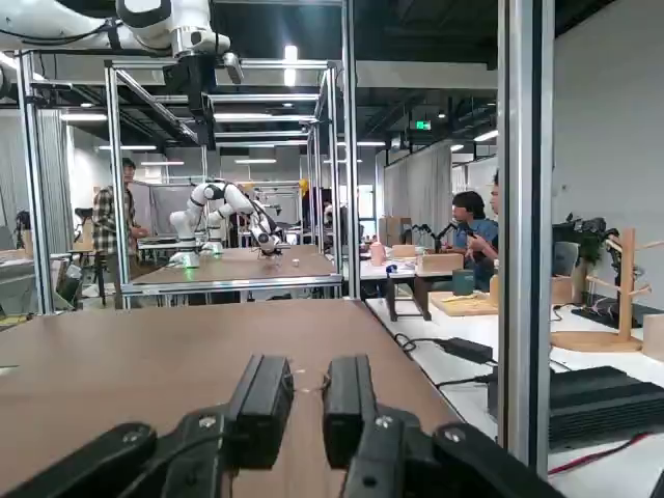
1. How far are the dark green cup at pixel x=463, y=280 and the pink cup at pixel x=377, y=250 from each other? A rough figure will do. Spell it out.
one hundred twenty-four centimetres
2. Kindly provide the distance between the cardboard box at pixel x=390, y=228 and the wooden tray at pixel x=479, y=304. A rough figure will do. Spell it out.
four hundred ninety-two centimetres
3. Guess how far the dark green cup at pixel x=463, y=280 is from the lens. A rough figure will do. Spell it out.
one hundred fifty-seven centimetres
